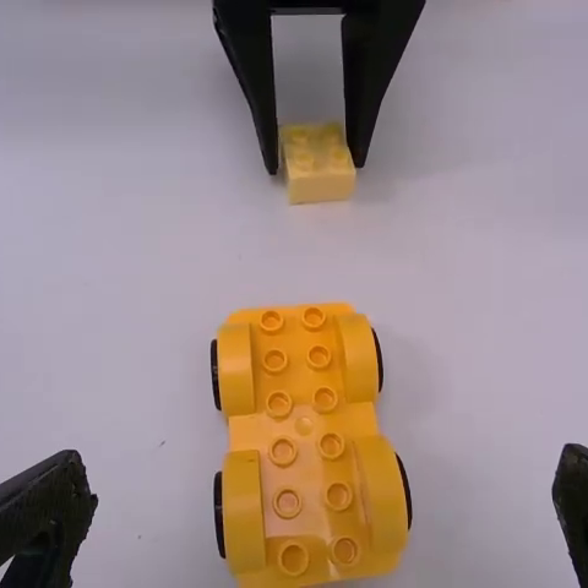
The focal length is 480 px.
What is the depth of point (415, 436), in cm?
18.5
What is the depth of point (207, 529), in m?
0.164
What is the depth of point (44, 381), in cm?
18.6
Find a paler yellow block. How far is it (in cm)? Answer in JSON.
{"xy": [315, 153], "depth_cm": 23.0}
